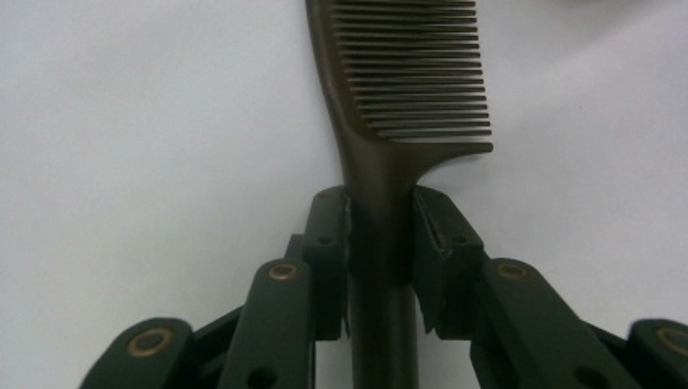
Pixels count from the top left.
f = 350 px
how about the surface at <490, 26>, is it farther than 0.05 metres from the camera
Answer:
yes
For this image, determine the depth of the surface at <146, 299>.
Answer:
0.110 metres
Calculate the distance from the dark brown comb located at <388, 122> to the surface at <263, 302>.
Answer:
0.054 metres
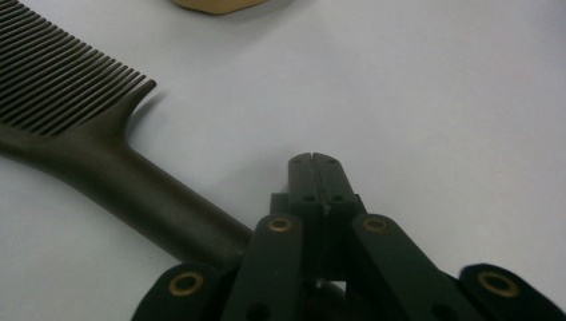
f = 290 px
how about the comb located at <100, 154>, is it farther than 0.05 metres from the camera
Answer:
yes
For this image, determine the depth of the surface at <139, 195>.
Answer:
0.087 metres
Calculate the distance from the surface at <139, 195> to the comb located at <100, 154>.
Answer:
0.018 metres
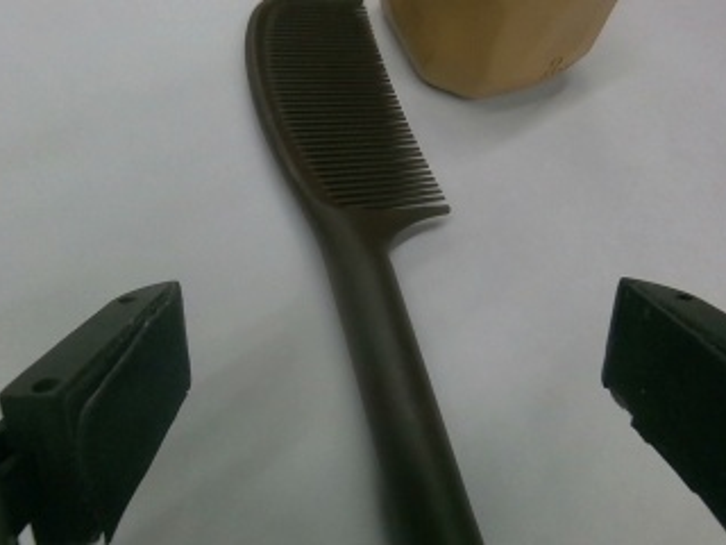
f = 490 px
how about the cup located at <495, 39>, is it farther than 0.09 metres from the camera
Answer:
yes
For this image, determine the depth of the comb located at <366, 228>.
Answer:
0.148 metres
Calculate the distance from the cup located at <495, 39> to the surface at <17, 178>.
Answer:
0.156 metres
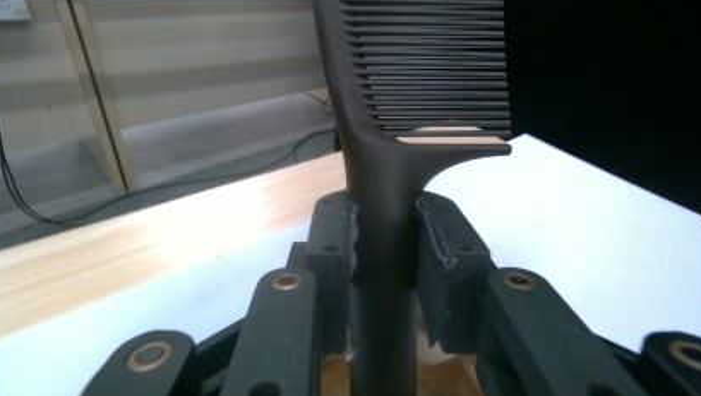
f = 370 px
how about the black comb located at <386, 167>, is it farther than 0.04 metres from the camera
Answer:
yes
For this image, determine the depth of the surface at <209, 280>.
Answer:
0.230 metres
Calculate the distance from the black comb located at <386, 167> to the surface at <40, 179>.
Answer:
1.679 metres
